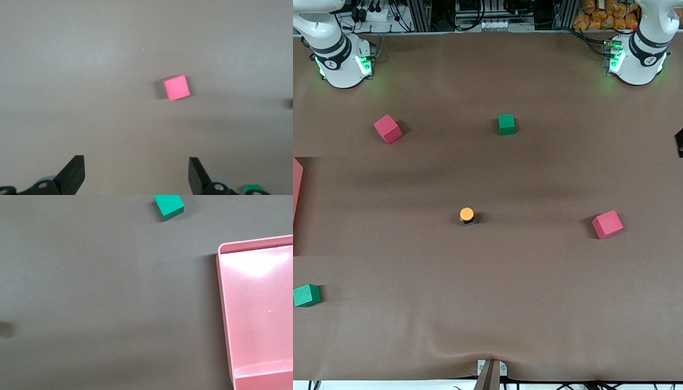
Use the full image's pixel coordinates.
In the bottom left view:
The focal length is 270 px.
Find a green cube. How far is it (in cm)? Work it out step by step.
Pixel: (169, 202)
Edges: (158, 208), (180, 197)
Span in the image = √((180 − 158)² + (208 − 197)²) = 25 px
Real span ≈ 5.3 cm
Depth = focal length × real span / span in the image = 270 × 5.3 / 25 = 57.2 cm
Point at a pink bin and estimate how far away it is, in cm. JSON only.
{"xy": [282, 242], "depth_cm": 58.8}
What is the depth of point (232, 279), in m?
0.629
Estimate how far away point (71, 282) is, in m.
0.631
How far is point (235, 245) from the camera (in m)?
0.556
